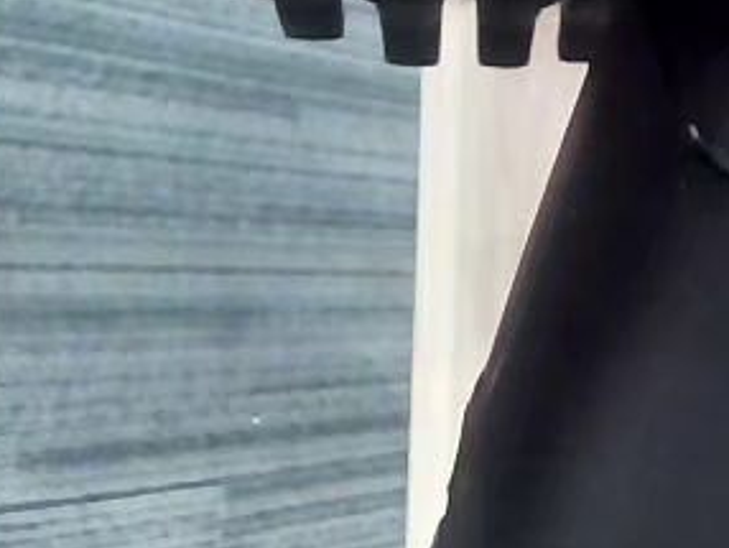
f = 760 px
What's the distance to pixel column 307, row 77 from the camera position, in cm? 51.3 centimetres
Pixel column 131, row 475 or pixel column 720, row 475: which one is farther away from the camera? Pixel column 131, row 475
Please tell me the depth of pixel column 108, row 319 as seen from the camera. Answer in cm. 46.7 centimetres
